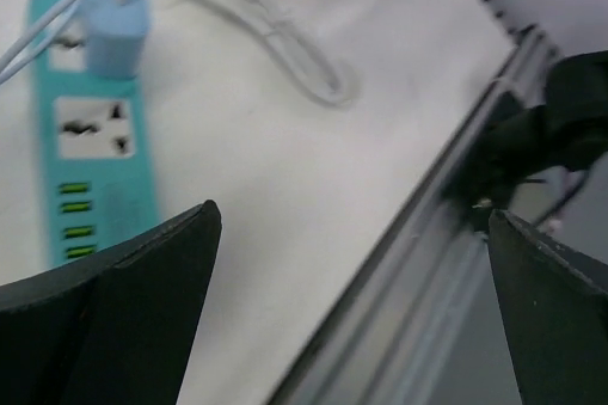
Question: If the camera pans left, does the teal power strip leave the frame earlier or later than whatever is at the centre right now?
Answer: Later.

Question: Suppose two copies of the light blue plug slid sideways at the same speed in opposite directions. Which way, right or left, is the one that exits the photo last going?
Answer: Right.

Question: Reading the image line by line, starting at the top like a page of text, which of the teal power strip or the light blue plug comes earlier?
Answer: The light blue plug.

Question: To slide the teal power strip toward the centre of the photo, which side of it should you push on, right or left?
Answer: Left.

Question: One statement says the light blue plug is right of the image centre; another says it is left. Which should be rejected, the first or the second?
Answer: The first.

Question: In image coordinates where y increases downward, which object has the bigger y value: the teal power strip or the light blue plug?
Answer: The teal power strip.

